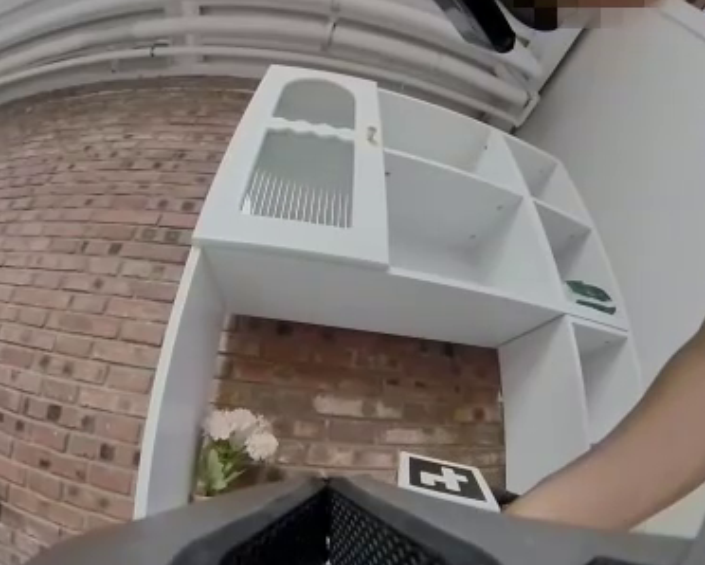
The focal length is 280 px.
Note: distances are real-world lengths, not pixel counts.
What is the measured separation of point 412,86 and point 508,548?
5.703 ft

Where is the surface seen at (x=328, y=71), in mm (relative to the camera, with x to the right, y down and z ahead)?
(-101, -1083, 1330)

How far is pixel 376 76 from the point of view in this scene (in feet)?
4.424

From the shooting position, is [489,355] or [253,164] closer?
[253,164]

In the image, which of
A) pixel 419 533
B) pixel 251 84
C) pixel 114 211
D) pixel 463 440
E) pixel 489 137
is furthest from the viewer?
pixel 251 84

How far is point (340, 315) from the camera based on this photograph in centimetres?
62.3

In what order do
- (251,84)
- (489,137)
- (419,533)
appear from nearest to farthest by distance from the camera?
(419,533) → (489,137) → (251,84)

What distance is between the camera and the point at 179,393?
13.65 inches

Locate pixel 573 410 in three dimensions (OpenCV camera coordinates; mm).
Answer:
(456, 240, 470)

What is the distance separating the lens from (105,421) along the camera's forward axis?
18.60 inches

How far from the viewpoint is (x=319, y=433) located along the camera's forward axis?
23.58 inches

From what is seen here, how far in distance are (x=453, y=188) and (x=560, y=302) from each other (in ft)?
1.224

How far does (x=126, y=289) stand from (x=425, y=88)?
1.589 meters

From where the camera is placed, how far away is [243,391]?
1.965ft

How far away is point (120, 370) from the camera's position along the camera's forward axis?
1.776 ft

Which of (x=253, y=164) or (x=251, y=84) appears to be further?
(x=251, y=84)

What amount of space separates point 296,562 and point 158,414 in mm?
312

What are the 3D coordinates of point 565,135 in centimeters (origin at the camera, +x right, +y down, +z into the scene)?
(112.6, -81.3, 130.7)

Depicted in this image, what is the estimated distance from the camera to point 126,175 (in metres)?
0.835

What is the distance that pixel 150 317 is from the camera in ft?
2.058

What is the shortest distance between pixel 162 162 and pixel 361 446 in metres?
1.138

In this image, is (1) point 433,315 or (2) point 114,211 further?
(2) point 114,211

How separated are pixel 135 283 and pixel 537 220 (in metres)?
1.071
